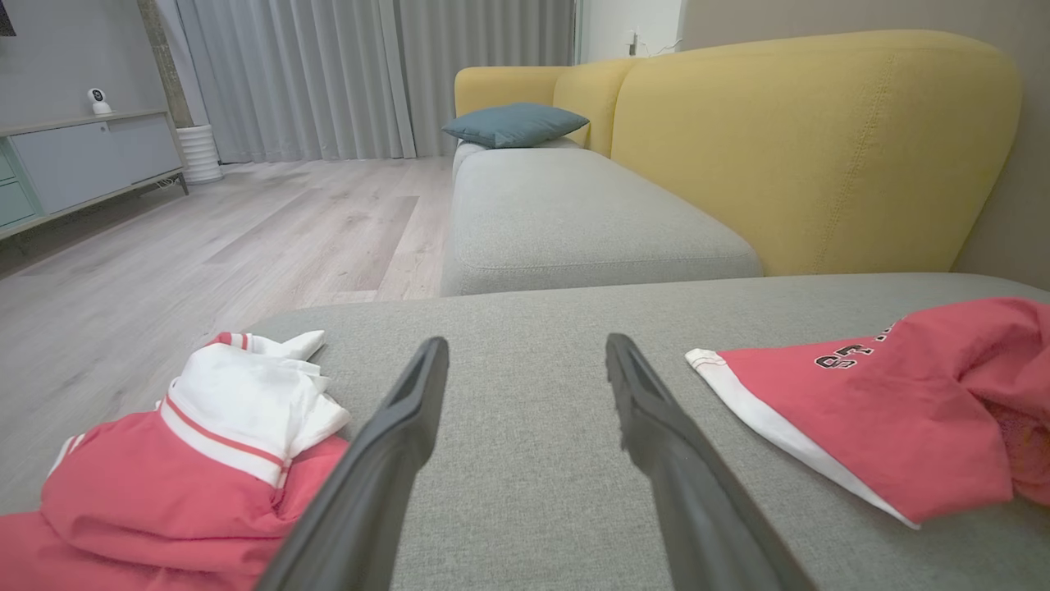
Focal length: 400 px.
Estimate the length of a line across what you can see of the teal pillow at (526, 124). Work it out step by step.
True size ≈ 65.1 cm
Edge pixels: (443, 127), (587, 122)
Apparent size = √((587 - 443)² + (127 - 122)²) = 144 px
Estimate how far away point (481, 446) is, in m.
0.269
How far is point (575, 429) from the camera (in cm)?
27.9
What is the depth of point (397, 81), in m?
3.269
